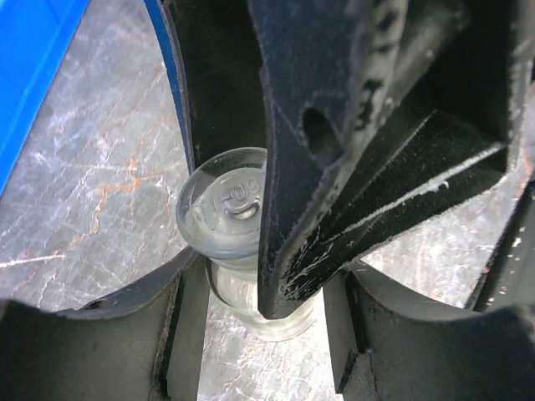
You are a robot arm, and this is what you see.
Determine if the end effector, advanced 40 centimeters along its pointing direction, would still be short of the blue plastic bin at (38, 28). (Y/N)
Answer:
N.
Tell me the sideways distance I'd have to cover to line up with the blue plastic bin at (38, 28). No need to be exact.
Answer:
Left by 19 centimeters.
